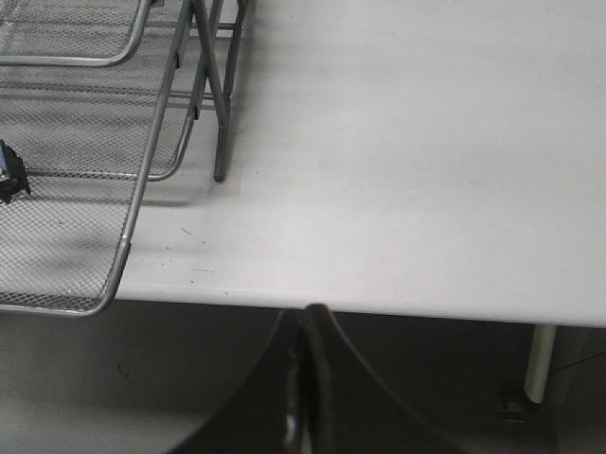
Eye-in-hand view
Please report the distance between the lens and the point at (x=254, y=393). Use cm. 7.5 cm.
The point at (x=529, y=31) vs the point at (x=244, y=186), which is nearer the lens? The point at (x=244, y=186).
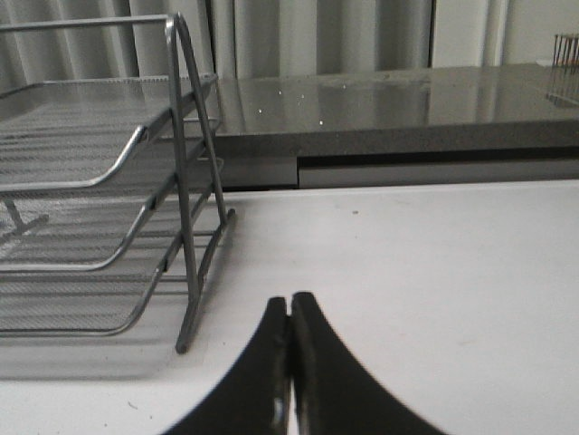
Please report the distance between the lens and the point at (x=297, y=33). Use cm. 129.6 cm.
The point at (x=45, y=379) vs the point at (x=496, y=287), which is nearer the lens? The point at (x=45, y=379).
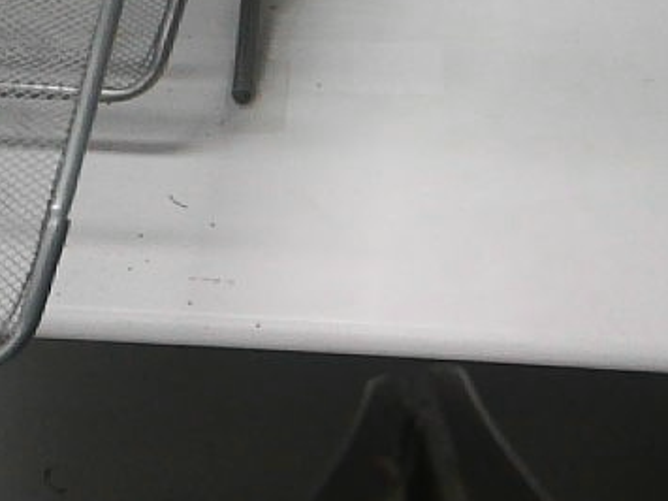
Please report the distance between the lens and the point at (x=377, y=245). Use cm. 41.2 cm.
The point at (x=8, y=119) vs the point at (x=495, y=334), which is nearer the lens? The point at (x=495, y=334).
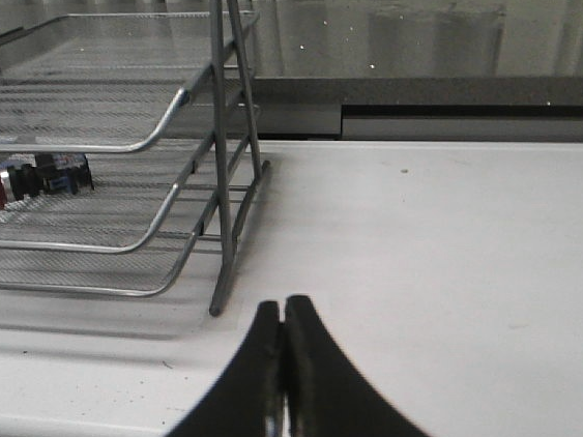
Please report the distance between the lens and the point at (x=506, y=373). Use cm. 37.6 cm.
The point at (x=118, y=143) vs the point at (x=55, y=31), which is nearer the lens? The point at (x=118, y=143).
